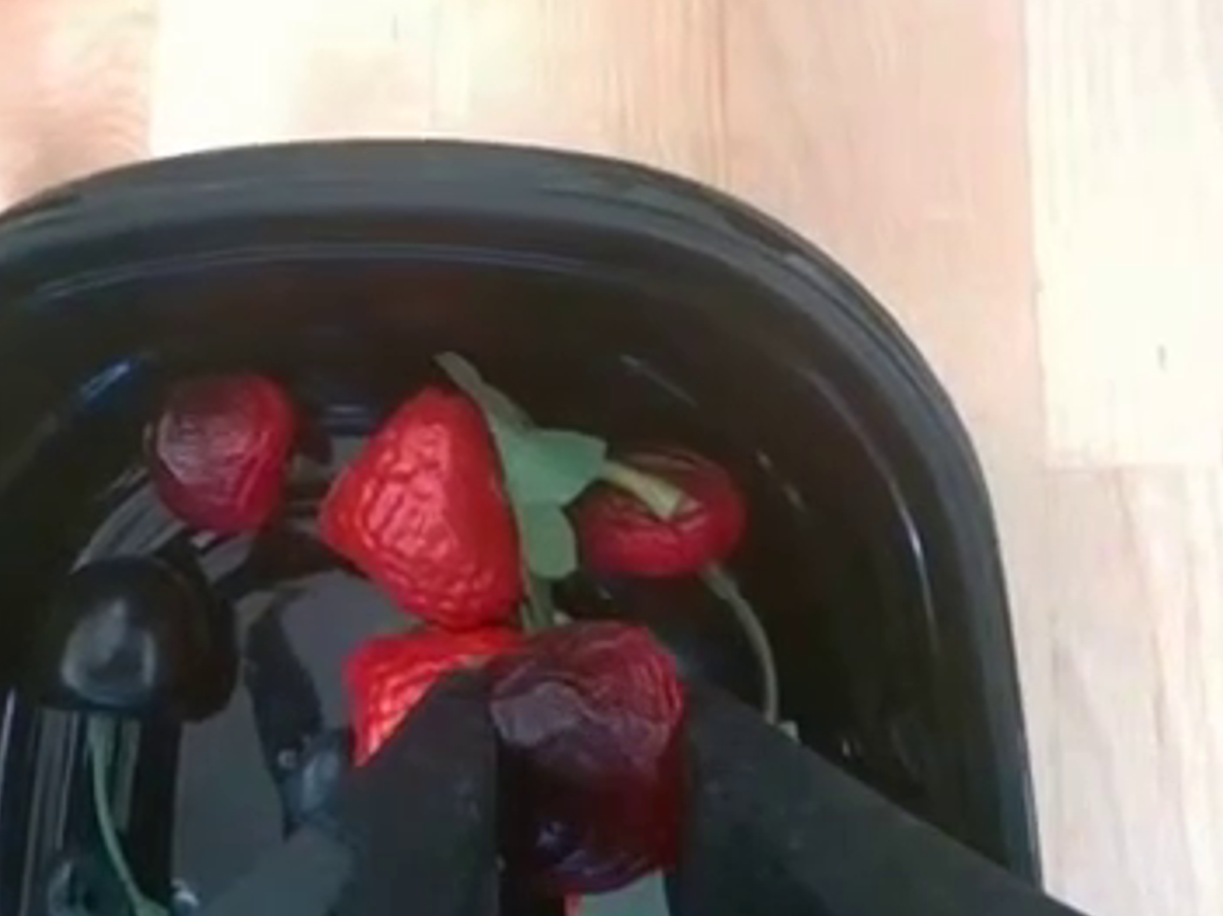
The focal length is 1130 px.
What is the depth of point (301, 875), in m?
0.066
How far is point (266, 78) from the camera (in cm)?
18.6
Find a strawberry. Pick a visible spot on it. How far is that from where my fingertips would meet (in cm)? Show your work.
Where the fingertips would meet: at (587, 747), depth: about 10.9 cm
Strawberry: at (416, 517), depth: about 14.9 cm
Ahead = object depth - fingertip depth = 14.9 - 10.9 = 4.0 cm
Right of the fingertips: about -1.9 cm
Down from the fingertips: about -2.3 cm
Straight-line distance = sqrt(ahead^2 + right^2 + down^2) = sqrt(4.0^2 + (-1.9)^2 + (-2.3)^2) = 5.0 cm
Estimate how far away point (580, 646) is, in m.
0.101
